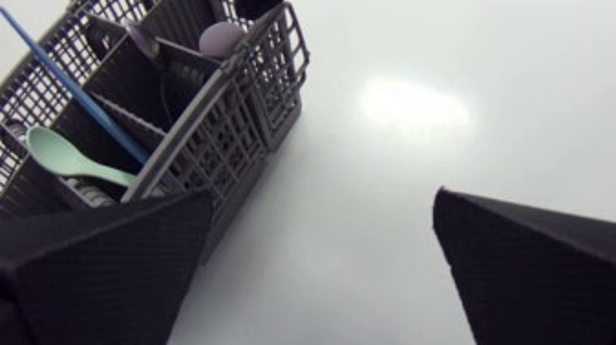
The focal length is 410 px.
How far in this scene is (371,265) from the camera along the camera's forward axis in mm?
267

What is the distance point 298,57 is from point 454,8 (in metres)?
0.161

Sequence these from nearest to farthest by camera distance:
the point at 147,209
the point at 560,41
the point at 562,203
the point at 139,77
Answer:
the point at 147,209
the point at 139,77
the point at 562,203
the point at 560,41

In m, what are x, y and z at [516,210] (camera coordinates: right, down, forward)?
(0.042, 0.009, 0.077)

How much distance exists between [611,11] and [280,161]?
387mm

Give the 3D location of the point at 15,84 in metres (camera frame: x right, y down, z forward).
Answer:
(-0.199, -0.049, 0.226)

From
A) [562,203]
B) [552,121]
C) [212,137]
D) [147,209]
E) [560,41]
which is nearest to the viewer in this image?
[147,209]

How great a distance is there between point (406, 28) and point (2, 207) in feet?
1.131

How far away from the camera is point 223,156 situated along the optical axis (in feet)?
0.781

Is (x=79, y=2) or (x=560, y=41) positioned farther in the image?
(x=560, y=41)

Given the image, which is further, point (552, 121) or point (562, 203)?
point (552, 121)

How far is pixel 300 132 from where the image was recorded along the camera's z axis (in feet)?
1.038

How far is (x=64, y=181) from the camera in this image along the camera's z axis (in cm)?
19.4

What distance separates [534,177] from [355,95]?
0.156 m

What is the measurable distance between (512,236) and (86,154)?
23.2 centimetres

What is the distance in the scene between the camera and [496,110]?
30.6 cm

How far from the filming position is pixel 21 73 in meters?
0.227

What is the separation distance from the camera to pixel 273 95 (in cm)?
25.5

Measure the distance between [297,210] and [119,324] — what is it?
0.223 m

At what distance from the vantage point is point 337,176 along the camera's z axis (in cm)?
29.8

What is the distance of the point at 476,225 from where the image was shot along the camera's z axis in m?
0.088

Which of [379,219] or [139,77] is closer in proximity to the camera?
[139,77]

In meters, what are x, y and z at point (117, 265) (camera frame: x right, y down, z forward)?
(-0.033, 0.018, 0.067)
